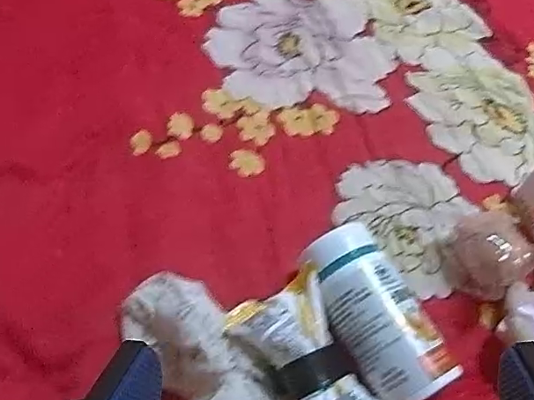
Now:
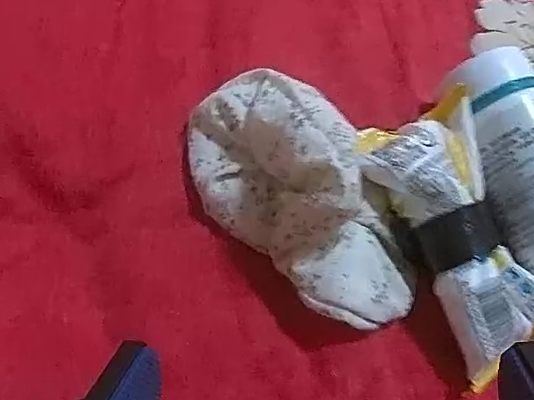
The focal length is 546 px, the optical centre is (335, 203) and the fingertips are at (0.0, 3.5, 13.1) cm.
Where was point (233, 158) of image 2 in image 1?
[152, 335]
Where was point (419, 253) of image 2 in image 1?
[284, 386]
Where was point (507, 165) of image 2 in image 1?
[346, 316]
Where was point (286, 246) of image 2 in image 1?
[188, 392]
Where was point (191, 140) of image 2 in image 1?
[123, 324]
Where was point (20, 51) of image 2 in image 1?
[0, 260]
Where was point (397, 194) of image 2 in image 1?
[263, 349]
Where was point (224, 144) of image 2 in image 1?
[144, 326]
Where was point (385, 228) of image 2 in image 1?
[260, 371]
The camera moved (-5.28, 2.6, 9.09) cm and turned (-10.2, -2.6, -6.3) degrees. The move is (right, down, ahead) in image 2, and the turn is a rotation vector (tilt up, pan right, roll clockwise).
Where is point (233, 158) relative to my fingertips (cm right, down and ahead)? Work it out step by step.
Same point in image 1: (152, 335)
Lens distortion: too large to triangulate
Depth ≈ 18.5 cm
Right of the camera = (x - centre x) × depth / focal length = (233 - 335) × 18.5 / 546 = -3.5 cm
Down from the camera = (y - centre y) × depth / focal length = (158 - 203) × 18.5 / 546 = -1.5 cm
From the fingertips = (right, down, depth) - fingertips = (-3.5, -1.5, 18.5) - (0.0, 3.5, 13.1) = (-3.5, -5.0, 5.4) cm
If I closed now, would that point be between the fingertips? no
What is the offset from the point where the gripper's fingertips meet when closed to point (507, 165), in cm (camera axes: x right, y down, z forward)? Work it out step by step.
Same point in image 1: (346, 316)
Lens distortion: small
With the camera's turn undone = (346, 316) rotated by (10.2, 2.6, 6.3) degrees = (363, 219)
Disparity in x = 363 - 507 = -144 px
Pixels from centre = 363 - 335 = 28 px
Depth = (focal length × move right - pixels from centre × move ahead) / disparity = (546 × (-5.28) - 28 × 9.09) / (-144) = (-2882.88 - 254.52) / (-144) = -3137.4 / (-144) = 21.8 cm
Right of the camera ≈ 7.1 cm
Down from the camera ≈ -1.6 cm
From the fingertips = (right, down, depth) - fingertips = (7.1, -1.6, 21.8) - (0.0, 3.5, 13.1) = (7.1, -5.1, 8.7) cm
If I closed now, would that point be between the fingertips? no
